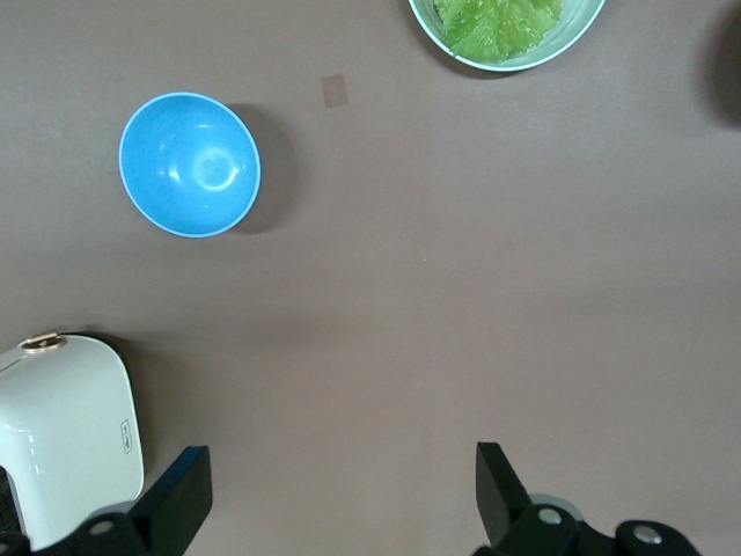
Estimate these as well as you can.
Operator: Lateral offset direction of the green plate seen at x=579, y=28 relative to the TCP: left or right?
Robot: Pretty sure it's right.
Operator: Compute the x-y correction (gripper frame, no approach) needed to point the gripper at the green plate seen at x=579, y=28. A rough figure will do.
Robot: It's 20 centimeters right and 28 centimeters up.
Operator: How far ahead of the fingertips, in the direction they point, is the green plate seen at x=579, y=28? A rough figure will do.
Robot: Something like 28 centimeters.
